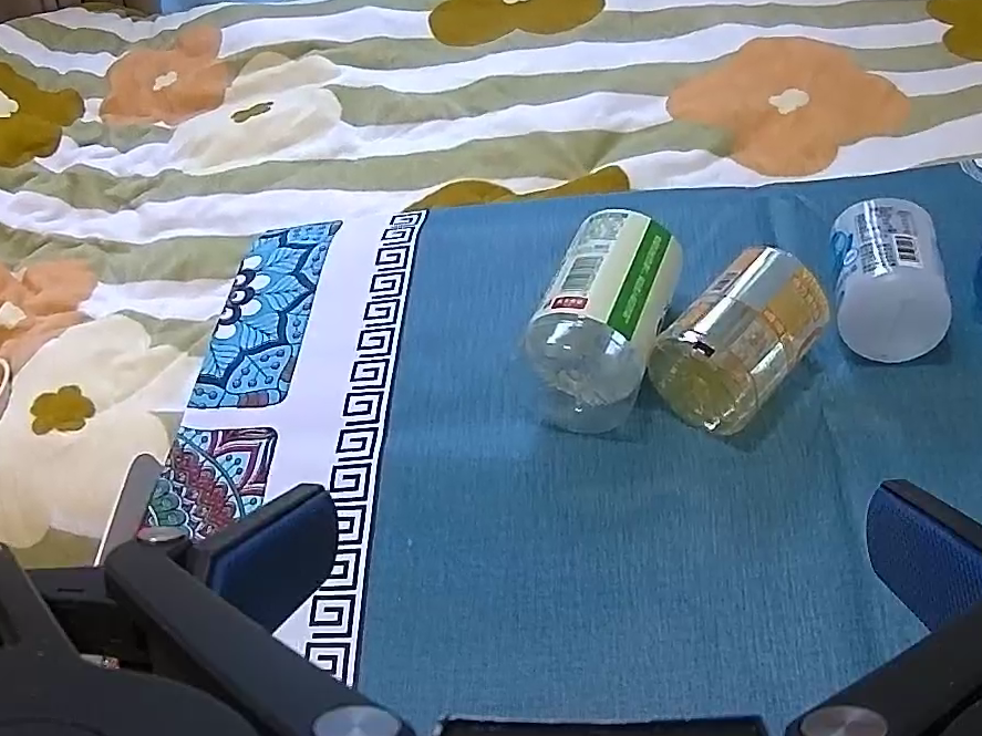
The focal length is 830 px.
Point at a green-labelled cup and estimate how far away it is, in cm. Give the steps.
Location: (608, 304)
Opposite edges: (561, 427), (632, 211)
Span in pixels = √((632 − 561)² + (427 − 211)²) = 227 px
Real span ≈ 11.8 cm
Depth = focal length × real span ÷ span in pixels = 830 × 11.8 ÷ 227 = 43.1 cm
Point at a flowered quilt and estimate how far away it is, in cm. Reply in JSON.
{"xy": [398, 89], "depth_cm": 104.6}
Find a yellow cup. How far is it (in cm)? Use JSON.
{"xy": [741, 338], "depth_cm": 37.3}
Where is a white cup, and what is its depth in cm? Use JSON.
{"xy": [890, 277], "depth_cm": 39.1}
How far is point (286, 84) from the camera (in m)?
1.083
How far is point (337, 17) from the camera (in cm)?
119.1
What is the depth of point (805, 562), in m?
0.348
